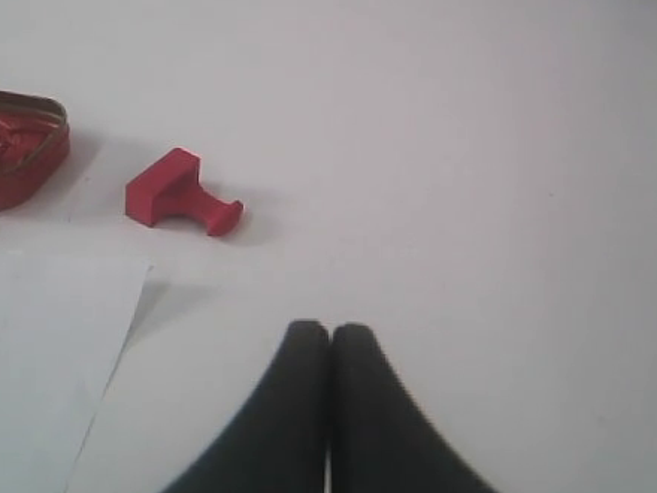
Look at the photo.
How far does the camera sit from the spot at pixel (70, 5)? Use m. 0.586 metres
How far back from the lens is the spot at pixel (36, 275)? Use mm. 358 millimetres
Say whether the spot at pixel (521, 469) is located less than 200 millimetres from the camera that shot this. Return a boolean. false
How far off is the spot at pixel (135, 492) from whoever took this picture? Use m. 0.279 metres
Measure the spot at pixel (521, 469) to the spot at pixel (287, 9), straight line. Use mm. 428 millimetres
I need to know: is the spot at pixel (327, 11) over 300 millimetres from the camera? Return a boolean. true
